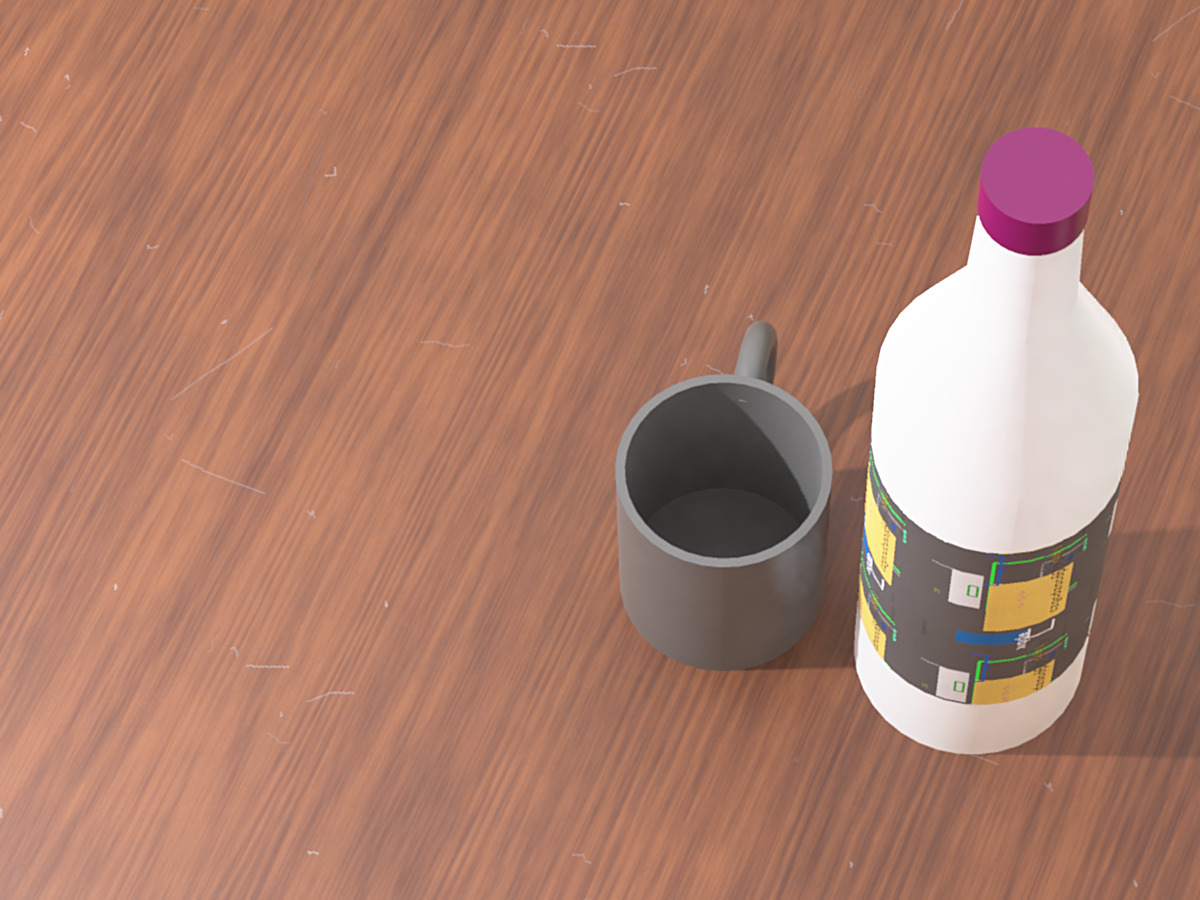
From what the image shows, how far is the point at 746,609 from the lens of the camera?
128.6 centimetres

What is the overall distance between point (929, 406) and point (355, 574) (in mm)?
277

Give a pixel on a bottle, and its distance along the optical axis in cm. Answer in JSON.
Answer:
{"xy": [995, 468], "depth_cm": 114.0}

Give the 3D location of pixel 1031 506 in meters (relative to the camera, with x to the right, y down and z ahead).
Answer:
(0.124, 0.016, 1.152)

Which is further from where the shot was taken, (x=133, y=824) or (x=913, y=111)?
(x=913, y=111)

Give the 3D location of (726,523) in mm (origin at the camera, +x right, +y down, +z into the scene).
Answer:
(43, 25, 1348)

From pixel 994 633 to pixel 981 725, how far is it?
0.07 meters

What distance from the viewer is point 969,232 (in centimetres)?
140.3

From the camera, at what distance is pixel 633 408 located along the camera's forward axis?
1373 millimetres

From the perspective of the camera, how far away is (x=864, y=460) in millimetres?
1362

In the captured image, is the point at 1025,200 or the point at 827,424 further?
the point at 827,424

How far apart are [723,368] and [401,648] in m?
0.15

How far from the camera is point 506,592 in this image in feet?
4.40

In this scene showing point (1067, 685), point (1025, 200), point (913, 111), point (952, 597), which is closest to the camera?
point (1025, 200)

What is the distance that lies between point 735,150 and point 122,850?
0.33 m

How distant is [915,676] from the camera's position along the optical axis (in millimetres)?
1272

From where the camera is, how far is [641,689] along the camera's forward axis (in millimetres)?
1325

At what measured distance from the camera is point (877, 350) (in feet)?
4.53
